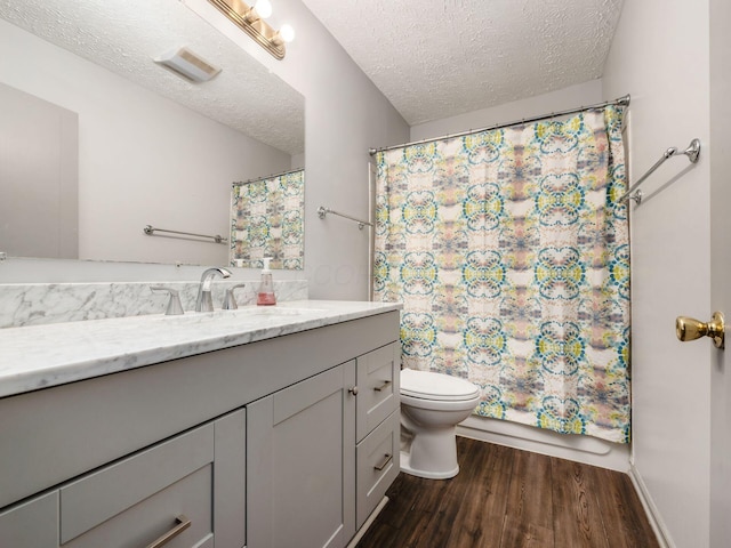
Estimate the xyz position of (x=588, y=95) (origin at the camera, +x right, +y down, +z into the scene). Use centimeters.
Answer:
(148, -119, 225)

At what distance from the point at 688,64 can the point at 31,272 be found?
76.2 inches

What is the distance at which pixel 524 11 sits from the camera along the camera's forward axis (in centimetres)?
170

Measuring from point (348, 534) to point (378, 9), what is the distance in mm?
2265

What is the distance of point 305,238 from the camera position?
1742 mm

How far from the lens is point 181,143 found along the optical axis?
1192 millimetres

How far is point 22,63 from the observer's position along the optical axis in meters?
0.83

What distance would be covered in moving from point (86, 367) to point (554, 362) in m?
1.97

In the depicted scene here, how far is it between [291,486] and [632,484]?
5.54 ft

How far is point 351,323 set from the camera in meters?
1.12

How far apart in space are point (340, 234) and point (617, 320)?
1509mm

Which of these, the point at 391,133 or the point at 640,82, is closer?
the point at 640,82

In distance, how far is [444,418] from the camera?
5.15 ft

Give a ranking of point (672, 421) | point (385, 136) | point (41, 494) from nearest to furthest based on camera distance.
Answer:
point (41, 494) < point (672, 421) < point (385, 136)

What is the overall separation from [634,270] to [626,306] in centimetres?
18

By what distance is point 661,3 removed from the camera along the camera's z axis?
1.21 metres

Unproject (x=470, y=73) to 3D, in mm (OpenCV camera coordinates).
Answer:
(675, -1295, 2186)

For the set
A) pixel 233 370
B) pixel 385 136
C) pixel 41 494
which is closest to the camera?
pixel 41 494

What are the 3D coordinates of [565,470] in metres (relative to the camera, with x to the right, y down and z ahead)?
(1.02, 1.00, 1.72)

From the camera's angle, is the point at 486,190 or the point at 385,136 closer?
the point at 486,190

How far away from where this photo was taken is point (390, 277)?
2.27 m

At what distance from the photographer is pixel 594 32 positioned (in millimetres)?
1816
